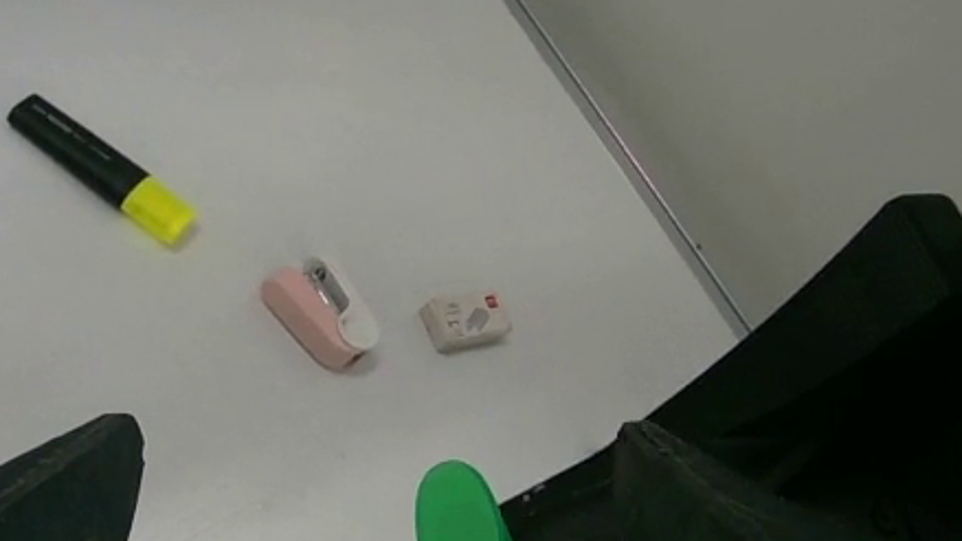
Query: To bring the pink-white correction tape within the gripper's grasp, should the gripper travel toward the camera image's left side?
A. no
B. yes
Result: B.
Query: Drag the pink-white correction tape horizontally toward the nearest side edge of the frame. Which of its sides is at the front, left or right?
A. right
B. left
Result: B.
